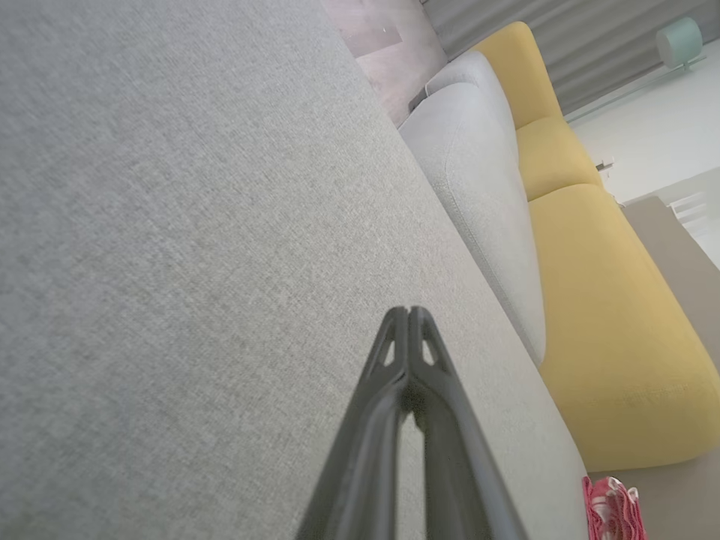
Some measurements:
Prompt: Could you estimate how far point (598, 133) is from the camera? Answer in feet.
Response: approx. 8.4ft

Prompt: How far off is point (479, 19) from whoever took this picture? Answer in feet.
Response: approx. 10.4ft

Prompt: Point (424, 160) and point (712, 340): how much farther off is the second one? Answer in feet.
Response: approx. 0.8ft

Prompt: How far is point (712, 340) to point (487, 49)? Answer in feet.
Response: approx. 7.8ft

